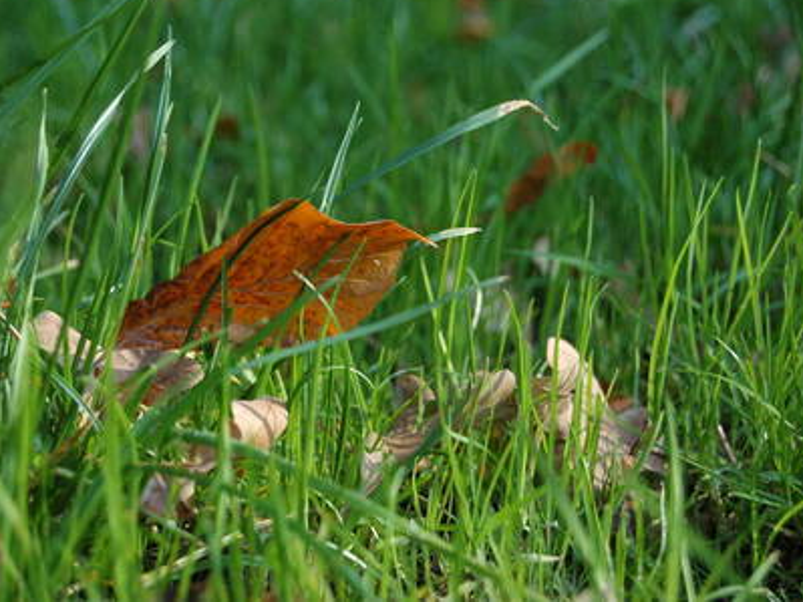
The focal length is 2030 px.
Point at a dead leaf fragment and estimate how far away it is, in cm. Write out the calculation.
Pixel: (272, 280)
Edges: (123, 321), (421, 236)
Size in the image = sqrt((421 - 123)^2 + (321 - 236)^2) = 310 px
Physical size ≈ 8.5 cm
Distance = focal length * physical size / size in the image = 2030 * 8.5 / 310 = 55.7 cm
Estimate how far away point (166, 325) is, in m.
0.56
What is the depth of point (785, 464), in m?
0.55
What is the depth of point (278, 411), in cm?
53.2
